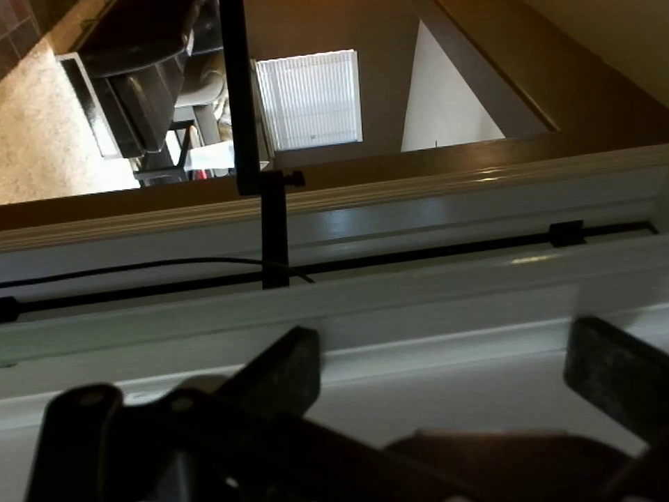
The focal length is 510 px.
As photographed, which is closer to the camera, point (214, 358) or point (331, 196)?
point (214, 358)

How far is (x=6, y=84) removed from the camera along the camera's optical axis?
234.8 cm

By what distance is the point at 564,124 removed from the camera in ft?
4.997

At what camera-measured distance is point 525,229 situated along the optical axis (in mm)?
1385

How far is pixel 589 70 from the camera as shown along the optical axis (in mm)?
1857

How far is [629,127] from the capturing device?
1.485 m

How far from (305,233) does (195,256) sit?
28.5 centimetres

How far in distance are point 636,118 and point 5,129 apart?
2.470 m

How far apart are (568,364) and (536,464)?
0.079m

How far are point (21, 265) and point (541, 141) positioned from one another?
4.577ft

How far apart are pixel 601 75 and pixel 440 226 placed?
3.206ft

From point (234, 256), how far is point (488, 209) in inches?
26.38

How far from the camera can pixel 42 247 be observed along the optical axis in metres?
1.223

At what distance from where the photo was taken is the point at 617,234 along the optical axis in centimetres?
142.2

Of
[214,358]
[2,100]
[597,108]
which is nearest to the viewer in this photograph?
[214,358]

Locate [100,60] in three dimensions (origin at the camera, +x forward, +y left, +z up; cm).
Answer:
(296.7, 134.8, 109.9)

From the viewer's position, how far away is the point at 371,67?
382.3 cm

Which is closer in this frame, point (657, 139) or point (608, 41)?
point (657, 139)

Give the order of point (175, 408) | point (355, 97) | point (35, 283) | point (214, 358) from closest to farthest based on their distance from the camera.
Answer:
1. point (175, 408)
2. point (214, 358)
3. point (35, 283)
4. point (355, 97)

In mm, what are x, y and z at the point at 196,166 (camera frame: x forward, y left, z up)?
(4290, 1157, 702)

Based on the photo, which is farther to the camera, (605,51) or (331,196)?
(605,51)

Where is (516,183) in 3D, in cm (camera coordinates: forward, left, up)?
(130.0, -46.2, 17.1)

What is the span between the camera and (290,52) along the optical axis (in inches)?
146.56
